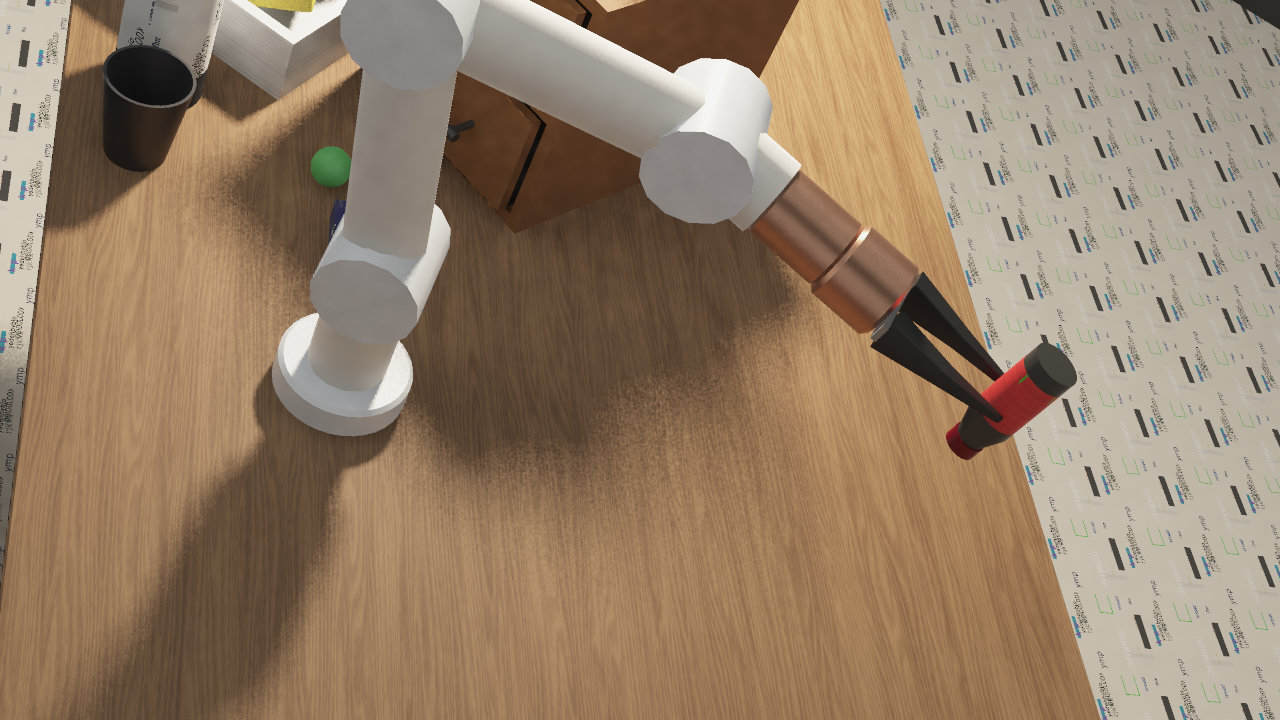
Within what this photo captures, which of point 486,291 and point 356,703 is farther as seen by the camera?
point 486,291

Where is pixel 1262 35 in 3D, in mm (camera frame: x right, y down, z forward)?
(1535, -800, 4633)

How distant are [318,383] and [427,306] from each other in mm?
184

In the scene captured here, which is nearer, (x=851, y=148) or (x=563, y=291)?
(x=563, y=291)

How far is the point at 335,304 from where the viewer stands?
5.049ft

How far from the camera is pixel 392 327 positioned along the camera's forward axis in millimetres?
1544

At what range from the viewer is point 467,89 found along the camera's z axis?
183.9 centimetres

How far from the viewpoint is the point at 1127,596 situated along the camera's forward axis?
3.20 metres

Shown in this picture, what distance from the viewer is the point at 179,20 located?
1741 mm

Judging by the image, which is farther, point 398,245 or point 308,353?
point 308,353

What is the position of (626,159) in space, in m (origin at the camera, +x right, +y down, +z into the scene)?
(-0.014, -0.206, 1.934)

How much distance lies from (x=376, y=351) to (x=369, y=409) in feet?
0.19

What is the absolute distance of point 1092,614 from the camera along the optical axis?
3145mm

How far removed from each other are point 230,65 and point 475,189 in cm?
27.7

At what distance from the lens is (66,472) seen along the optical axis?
152.3 centimetres

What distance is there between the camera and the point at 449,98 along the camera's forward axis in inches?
56.09

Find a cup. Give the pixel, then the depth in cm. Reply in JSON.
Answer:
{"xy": [136, 123], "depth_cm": 170.7}

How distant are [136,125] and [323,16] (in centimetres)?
25.9
